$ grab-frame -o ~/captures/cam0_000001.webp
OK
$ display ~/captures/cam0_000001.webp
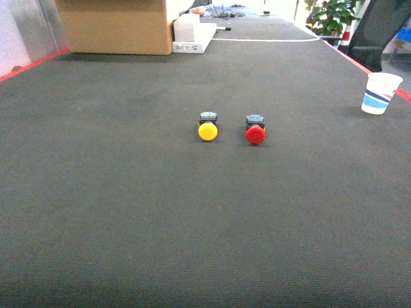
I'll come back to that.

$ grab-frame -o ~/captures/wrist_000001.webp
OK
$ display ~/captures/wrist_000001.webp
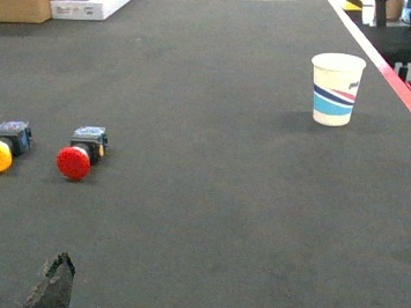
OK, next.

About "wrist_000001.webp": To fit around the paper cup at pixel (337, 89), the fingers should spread 6.1 centimetres.
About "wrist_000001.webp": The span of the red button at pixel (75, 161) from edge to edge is 3.8 centimetres.
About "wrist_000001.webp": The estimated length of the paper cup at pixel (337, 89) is 10.6 centimetres.
